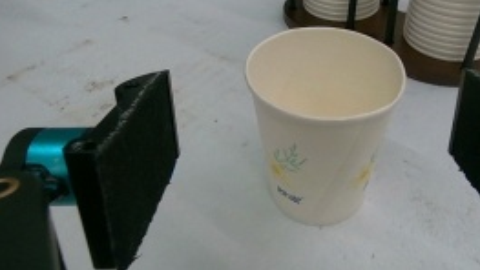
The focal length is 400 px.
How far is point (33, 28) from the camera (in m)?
0.379
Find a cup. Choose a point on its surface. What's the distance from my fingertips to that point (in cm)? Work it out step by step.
Where the fingertips would meet: at (314, 139), depth ≈ 11.2 cm
Cup: at (323, 73), depth ≈ 21.0 cm
Forward = object depth - fingertip depth = 21.0 - 11.2 = 9.8 cm
Right of the fingertips ≈ 1.3 cm
Down from the fingertips ≈ -2.9 cm
Total distance = sqrt(forward^2 + right^2 + down^2) = sqrt(9.8^2 + 1.3^2 + (-2.9)^2) = 10.3 cm
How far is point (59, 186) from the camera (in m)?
0.075
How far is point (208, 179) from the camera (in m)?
0.229
